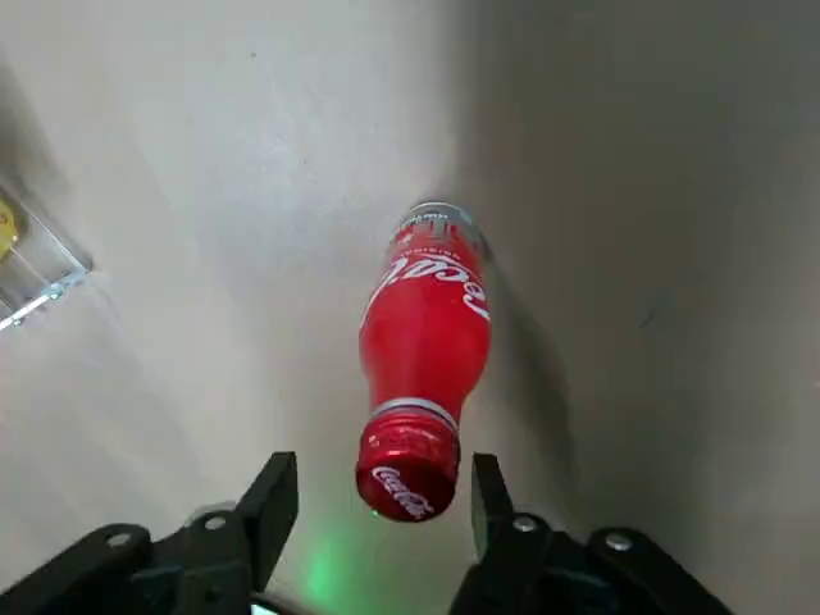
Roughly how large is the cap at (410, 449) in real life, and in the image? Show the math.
Actual size ≈ 3.0 cm
Opposite edges: (398, 521), (417, 409)
Size in pixels = sqrt((417 - 398)^2 + (521 - 409)^2) = 114 px
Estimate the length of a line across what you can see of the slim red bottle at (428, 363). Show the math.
Actual size ≈ 4.4 cm
Opposite edges: (360, 347), (480, 376)
Size in pixels = sqrt((480 - 360)^2 + (376 - 347)^2) = 123 px
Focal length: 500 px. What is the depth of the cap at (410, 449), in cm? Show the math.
Distance = focal length * actual size / size in pixels = 500 * 3.0 / 114 = 13.2 cm
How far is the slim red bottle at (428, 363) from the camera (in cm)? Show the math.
Distance = focal length * actual size / size in pixels = 500 * 4.4 / 123 = 17.9 cm
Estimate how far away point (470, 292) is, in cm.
19.1
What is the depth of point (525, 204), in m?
0.273
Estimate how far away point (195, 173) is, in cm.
28.4
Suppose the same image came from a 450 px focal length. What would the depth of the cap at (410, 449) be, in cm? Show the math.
Distance = focal length * actual size / size in pixels = 450 * 3.0 / 114 = 11.8 cm
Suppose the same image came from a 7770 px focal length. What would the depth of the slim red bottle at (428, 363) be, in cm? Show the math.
Distance = focal length * actual size / size in pixels = 7770 * 4.4 / 123 = 278.0 cm
